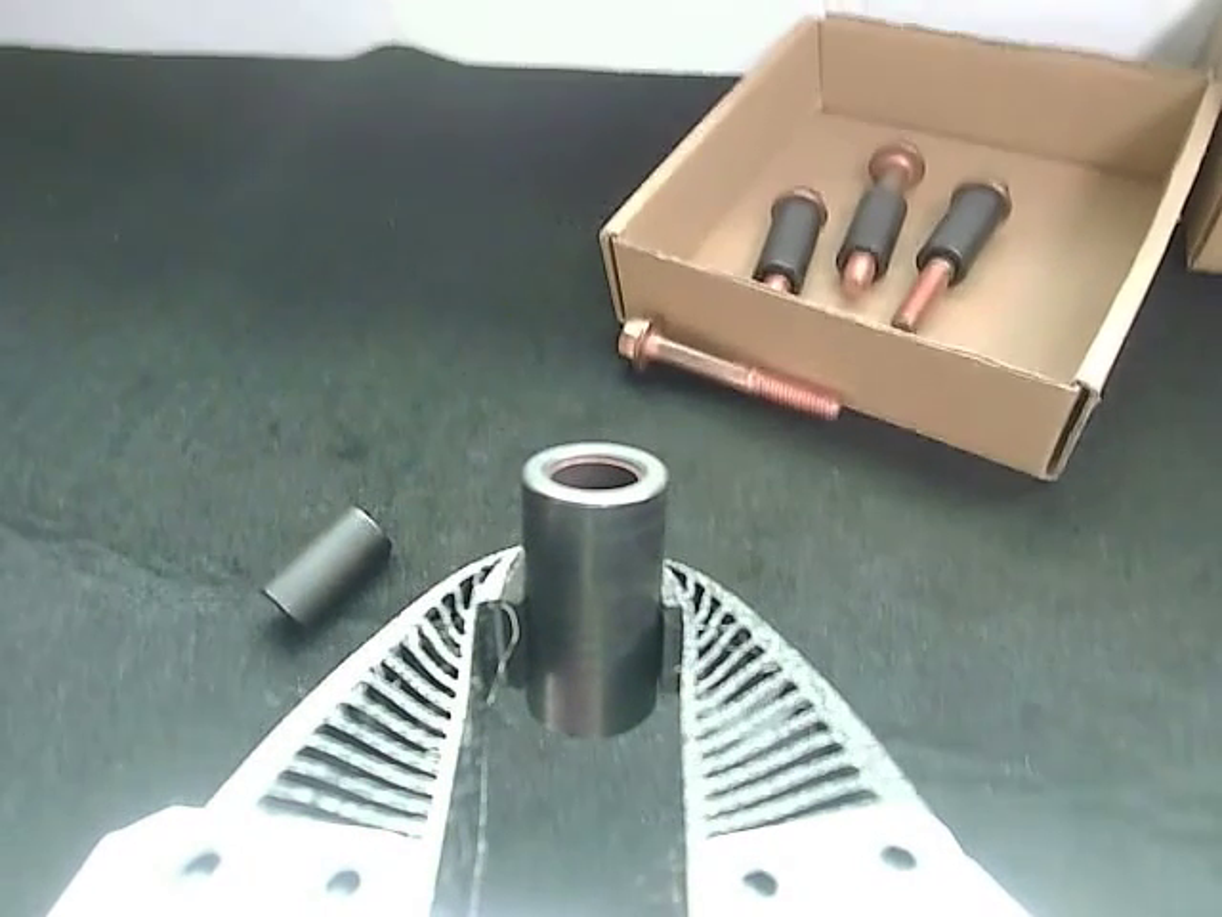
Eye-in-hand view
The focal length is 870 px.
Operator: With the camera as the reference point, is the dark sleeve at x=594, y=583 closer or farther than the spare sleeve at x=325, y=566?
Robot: closer
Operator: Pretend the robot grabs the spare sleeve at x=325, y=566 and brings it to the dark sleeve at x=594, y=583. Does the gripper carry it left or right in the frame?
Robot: right
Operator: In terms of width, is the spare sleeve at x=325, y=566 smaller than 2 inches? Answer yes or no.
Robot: yes
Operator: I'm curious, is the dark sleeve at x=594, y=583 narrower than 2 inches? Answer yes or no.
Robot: yes
